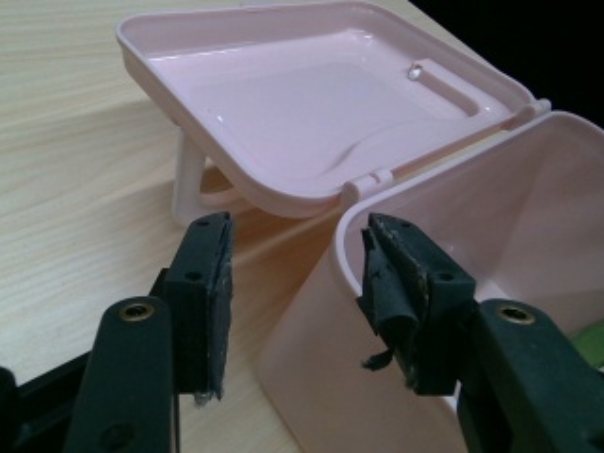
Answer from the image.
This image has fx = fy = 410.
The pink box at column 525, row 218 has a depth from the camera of 30 cm.
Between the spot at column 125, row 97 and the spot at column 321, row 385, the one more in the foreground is the spot at column 321, row 385.
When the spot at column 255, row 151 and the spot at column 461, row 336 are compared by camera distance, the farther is the spot at column 255, row 151.
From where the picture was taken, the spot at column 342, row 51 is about 31 cm away.
